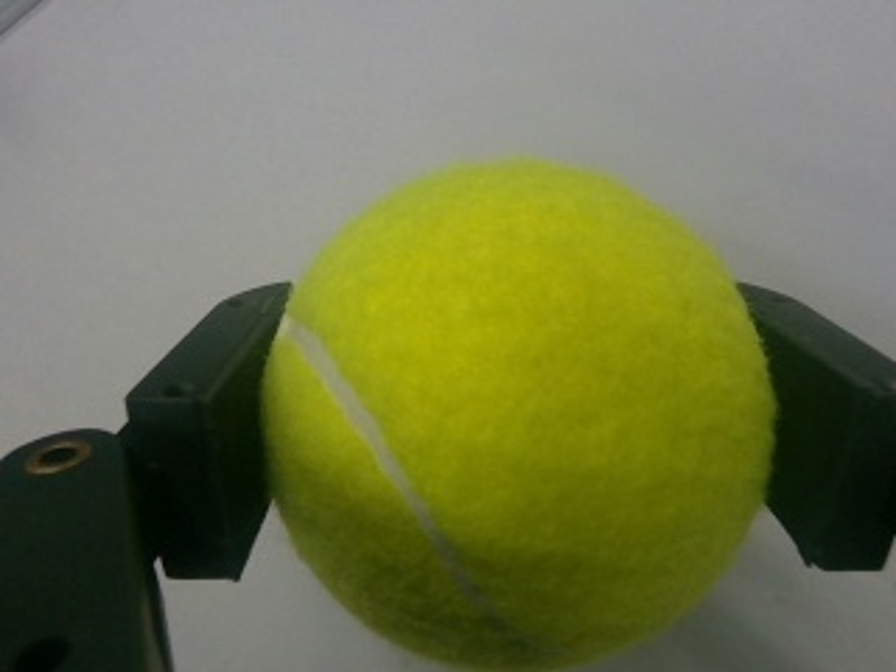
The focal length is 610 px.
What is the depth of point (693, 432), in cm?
6.8
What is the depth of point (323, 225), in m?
0.20
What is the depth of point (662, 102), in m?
0.18
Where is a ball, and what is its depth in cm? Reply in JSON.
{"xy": [519, 390], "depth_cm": 6.4}
